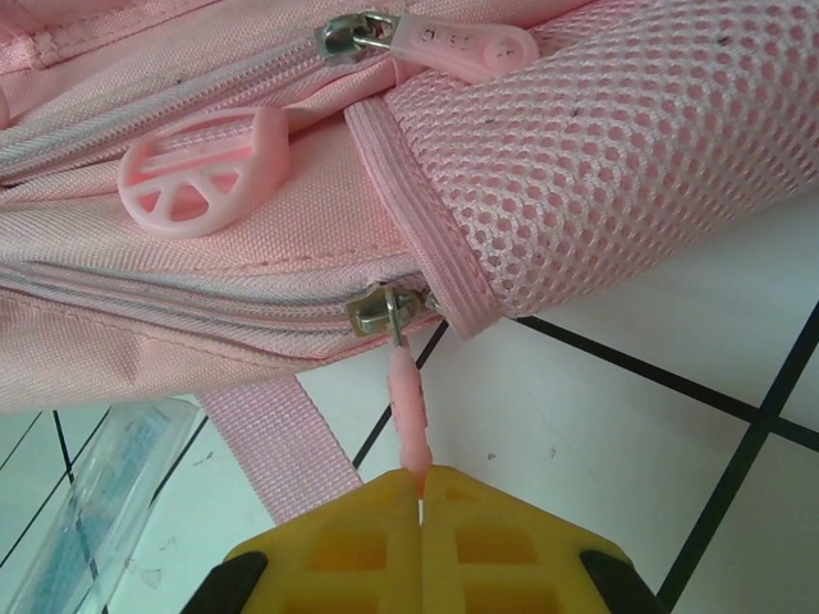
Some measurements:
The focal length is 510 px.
Input: Tell the distance of the fingers tips to the round pink charm located at (205,166). Round it.
Output: Measured from the fingertips, the round pink charm located at (205,166) is 0.08 m away.
Input: How far apart are the fingertips and the metal slider located at (381,311)? Round it.
Output: Distance from the claw tips to the metal slider located at (381,311) is estimated at 0.04 m.
